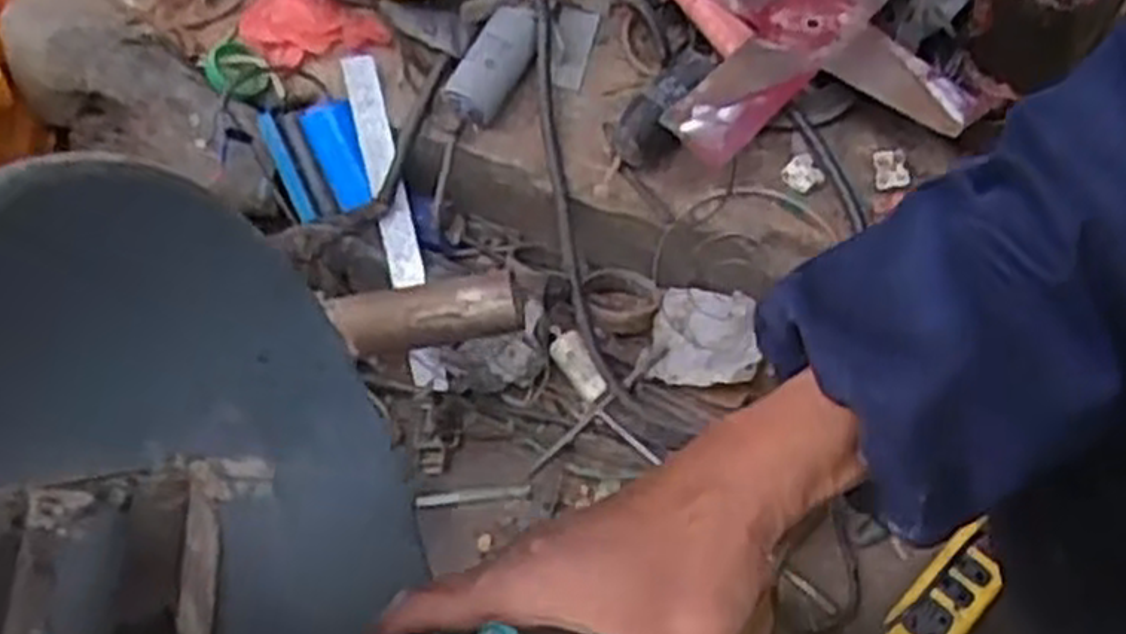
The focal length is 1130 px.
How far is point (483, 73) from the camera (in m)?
1.004
